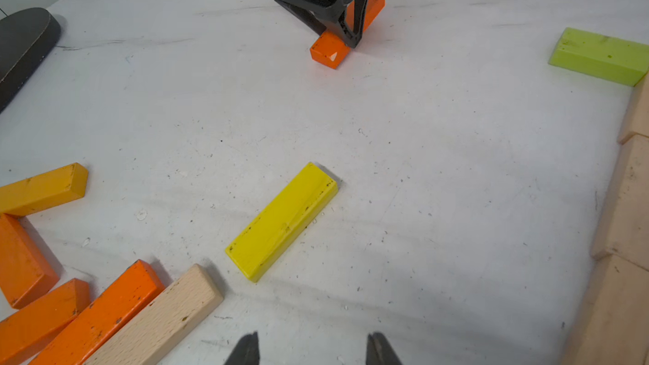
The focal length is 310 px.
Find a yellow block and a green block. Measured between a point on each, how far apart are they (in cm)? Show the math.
Yellow block: at (281, 222), depth: about 22.1 cm
Green block: at (599, 56), depth: about 24.3 cm
Gap across the image: about 27.6 cm
Depth gap = 24.3 - 22.1 = 2.2 cm
Straight-line distance = sqrt(gap across the image^2 + depth gap^2) = sqrt(27.6^2 + 2.2^2) = 27.7 cm
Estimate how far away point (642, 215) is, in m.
0.182
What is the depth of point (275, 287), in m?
0.213
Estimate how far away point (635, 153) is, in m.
0.201
